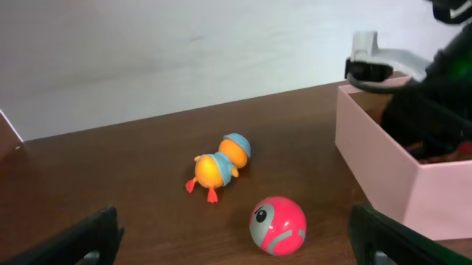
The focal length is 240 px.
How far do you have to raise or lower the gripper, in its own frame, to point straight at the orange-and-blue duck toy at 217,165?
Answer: down 11.7 centimeters
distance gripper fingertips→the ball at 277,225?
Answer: 14.5 centimeters
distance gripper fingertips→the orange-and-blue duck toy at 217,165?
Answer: 24.2 centimeters
